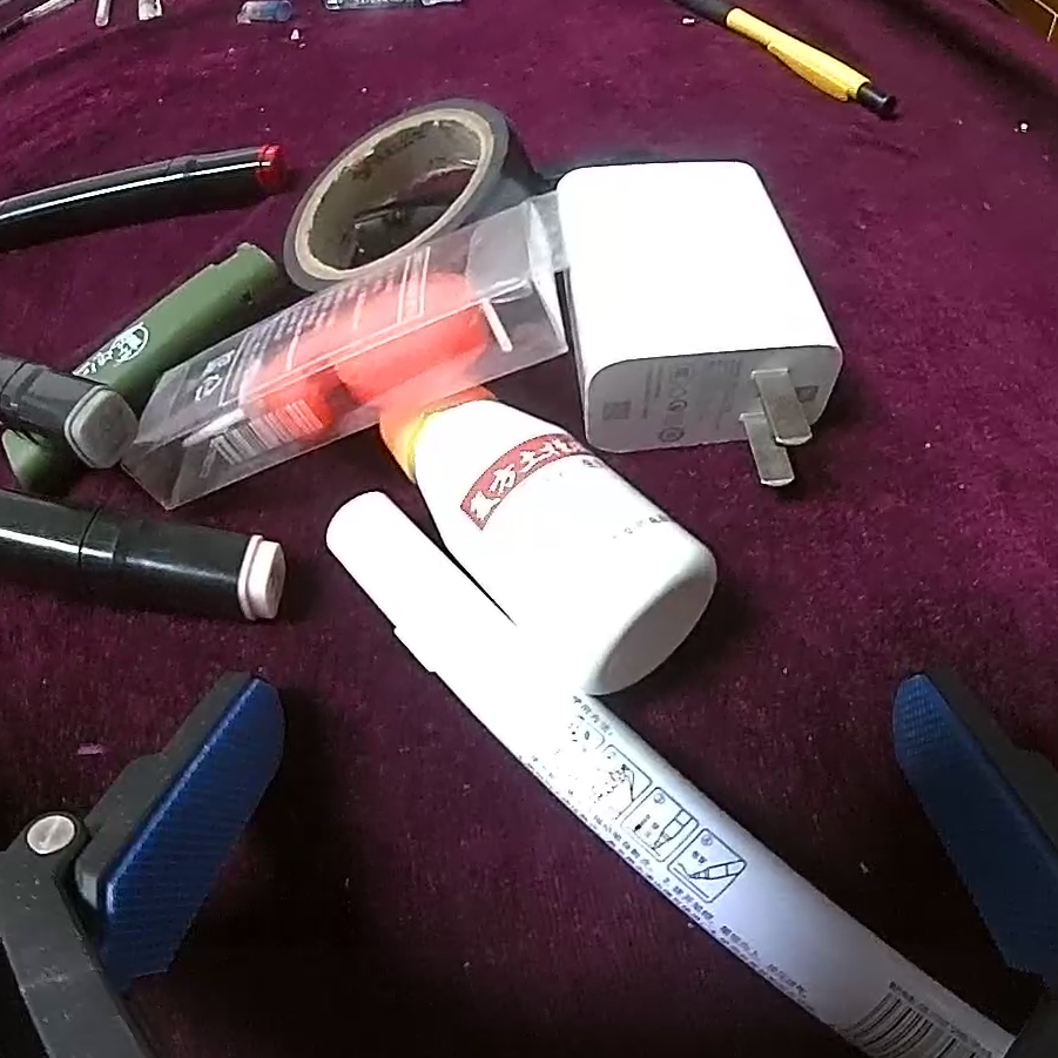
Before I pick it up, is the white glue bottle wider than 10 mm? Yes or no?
Yes.
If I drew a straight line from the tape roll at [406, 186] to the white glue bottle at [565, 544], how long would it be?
112 mm.
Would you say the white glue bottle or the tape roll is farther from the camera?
The tape roll.
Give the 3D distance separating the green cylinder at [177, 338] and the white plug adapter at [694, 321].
113 mm.
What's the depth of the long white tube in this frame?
90 mm.
